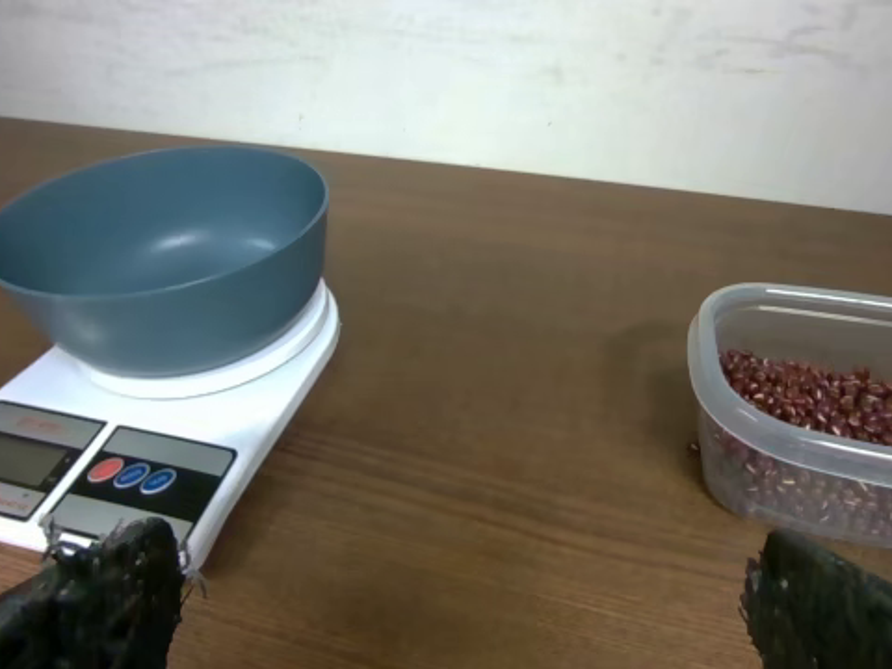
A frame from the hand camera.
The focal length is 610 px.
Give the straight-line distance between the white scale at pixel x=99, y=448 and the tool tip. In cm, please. 26.6 cm.
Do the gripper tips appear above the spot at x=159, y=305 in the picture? No.
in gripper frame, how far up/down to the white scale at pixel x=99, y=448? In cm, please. Down by 10.0 cm.
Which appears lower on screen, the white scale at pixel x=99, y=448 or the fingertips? The fingertips.
